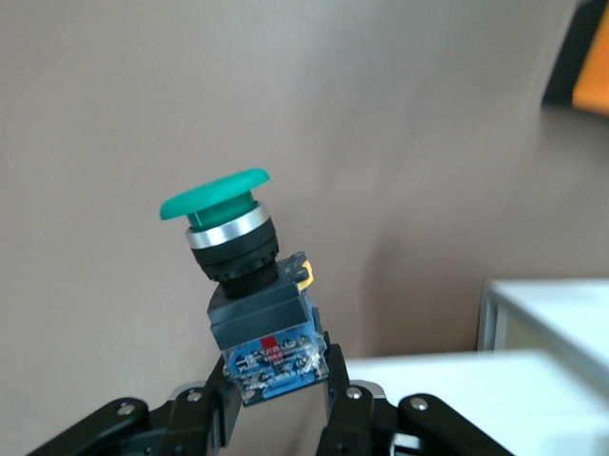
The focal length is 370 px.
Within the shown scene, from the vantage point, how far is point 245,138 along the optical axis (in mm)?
267

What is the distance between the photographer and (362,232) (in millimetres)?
286

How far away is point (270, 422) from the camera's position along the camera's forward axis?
326 millimetres

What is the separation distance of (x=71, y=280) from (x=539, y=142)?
375 millimetres

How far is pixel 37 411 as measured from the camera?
0.319 metres

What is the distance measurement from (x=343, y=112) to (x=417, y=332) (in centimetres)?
18.8

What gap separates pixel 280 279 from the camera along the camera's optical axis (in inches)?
4.98

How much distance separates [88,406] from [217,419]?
273mm

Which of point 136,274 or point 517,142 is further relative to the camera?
point 136,274

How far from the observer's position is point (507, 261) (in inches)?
11.51

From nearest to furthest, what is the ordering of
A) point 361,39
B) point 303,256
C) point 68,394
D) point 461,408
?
point 303,256
point 461,408
point 361,39
point 68,394

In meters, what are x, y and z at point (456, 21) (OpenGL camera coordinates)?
(0.102, 0.143, -0.250)

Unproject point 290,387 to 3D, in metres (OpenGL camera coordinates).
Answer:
(-0.006, -0.056, -0.129)

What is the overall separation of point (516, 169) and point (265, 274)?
0.235m

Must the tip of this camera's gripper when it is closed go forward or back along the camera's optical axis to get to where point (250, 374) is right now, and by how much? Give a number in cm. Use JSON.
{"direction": "back", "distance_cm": 3.6}

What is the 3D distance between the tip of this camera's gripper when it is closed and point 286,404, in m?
0.184

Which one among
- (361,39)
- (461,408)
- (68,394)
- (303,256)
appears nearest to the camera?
(303,256)

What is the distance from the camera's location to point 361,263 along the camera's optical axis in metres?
0.292

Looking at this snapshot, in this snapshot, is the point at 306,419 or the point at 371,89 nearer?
the point at 371,89

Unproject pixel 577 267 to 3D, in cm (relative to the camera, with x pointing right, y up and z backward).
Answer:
(21.8, -3.1, -29.4)

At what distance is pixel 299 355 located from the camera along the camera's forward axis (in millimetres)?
127

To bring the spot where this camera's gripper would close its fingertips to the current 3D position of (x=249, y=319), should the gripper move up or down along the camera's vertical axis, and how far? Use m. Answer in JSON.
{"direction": "up", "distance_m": 0.030}

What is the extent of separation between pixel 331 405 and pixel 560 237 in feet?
0.849

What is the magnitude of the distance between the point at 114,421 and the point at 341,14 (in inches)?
10.21

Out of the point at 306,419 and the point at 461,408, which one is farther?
the point at 306,419

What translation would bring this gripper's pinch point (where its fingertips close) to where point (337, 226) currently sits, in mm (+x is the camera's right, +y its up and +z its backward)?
(34, 62, -120)

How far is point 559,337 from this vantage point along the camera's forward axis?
20.8cm
